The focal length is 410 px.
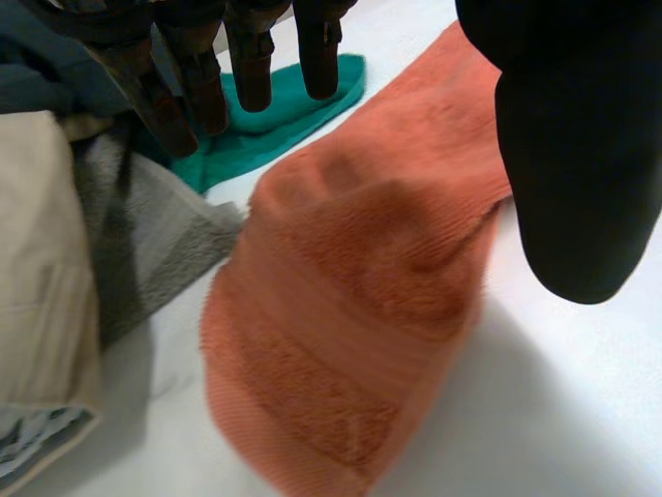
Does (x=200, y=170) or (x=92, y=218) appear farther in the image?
(x=200, y=170)

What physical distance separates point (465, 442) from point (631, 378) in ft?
0.206

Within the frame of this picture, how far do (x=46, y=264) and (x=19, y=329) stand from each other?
0.028 metres

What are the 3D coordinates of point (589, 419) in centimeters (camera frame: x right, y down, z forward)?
(8.7, 5.7, 13.7)

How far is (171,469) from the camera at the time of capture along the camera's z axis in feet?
0.538

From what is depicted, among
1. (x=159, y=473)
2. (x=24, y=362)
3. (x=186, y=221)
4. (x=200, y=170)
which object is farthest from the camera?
(x=200, y=170)

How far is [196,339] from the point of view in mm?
206

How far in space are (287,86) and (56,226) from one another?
0.232 meters

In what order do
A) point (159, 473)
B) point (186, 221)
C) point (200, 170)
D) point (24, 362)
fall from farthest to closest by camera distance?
point (200, 170) > point (186, 221) > point (159, 473) > point (24, 362)

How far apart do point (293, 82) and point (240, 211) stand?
14.4 cm

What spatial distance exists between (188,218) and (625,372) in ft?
0.710

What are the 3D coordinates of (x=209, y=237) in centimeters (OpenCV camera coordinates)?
(-7.0, -0.8, 23.2)

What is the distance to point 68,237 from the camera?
16.7 cm

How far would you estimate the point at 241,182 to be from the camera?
0.301m

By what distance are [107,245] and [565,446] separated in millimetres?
263

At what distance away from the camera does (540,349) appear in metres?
0.154

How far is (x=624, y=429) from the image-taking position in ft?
0.438

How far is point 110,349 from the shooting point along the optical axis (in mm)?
221

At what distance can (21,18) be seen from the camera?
235 mm

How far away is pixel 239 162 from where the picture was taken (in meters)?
0.306

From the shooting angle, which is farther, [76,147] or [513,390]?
[76,147]

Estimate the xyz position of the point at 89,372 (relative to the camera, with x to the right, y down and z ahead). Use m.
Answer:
(-0.088, 0.044, 0.147)
